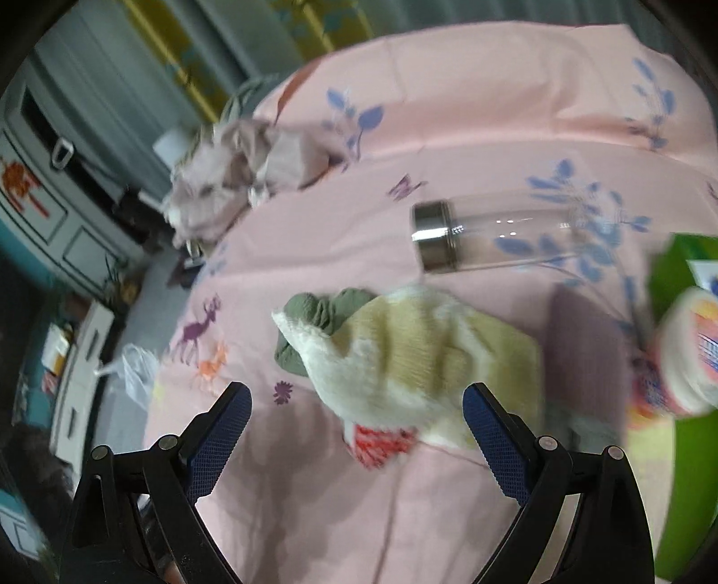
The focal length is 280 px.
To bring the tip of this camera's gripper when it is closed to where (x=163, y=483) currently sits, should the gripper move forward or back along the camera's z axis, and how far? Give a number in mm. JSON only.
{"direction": "back", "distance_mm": 82}

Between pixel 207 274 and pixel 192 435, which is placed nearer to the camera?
pixel 192 435

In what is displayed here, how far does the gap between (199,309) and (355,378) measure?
0.331m

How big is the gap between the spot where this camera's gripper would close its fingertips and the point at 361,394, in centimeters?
2.7

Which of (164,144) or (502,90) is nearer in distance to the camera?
(502,90)

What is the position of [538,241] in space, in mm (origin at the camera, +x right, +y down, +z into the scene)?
(182, -66, 229)

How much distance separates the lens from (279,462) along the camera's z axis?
0.716ft

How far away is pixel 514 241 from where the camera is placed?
24.0cm

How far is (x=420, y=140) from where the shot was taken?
1.333 ft

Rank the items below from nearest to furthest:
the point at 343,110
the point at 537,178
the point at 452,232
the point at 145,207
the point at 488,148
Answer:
1. the point at 452,232
2. the point at 537,178
3. the point at 488,148
4. the point at 343,110
5. the point at 145,207

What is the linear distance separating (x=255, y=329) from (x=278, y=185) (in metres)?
0.283

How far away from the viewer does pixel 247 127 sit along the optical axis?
378 mm

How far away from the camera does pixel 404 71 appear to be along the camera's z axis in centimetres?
32.2

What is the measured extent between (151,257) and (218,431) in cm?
250.0

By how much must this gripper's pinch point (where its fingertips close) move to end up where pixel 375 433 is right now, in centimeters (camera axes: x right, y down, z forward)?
(1.1, 4.4, 3.7)

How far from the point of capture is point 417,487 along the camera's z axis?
0.553 feet

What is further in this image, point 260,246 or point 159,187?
point 159,187

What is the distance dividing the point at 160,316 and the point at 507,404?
5.457 ft

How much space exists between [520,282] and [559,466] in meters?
0.199

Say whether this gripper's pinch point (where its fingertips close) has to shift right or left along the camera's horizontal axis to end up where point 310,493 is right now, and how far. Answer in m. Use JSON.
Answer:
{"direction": "left", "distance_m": 0.040}

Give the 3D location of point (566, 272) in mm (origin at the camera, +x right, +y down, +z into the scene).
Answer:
(194, -32, 201)

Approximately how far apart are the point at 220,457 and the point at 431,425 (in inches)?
5.24

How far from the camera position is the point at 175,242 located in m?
0.498

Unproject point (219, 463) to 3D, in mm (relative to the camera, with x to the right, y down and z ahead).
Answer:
(-47, 54, 76)

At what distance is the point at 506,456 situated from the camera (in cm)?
6.8

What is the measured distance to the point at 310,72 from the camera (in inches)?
14.66

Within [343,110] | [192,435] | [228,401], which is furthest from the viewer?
[343,110]
